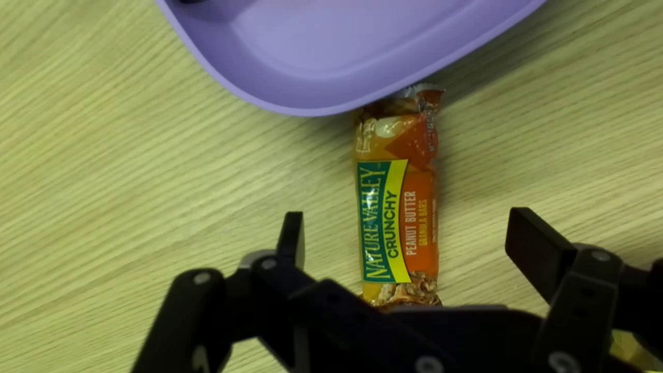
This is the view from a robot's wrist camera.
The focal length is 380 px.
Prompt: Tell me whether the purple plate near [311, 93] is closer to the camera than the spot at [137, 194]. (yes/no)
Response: yes

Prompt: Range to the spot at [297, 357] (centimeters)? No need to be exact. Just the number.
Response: 10

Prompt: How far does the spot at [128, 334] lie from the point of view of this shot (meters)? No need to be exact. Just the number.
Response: 0.26

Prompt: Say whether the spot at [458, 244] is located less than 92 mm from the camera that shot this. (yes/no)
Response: no

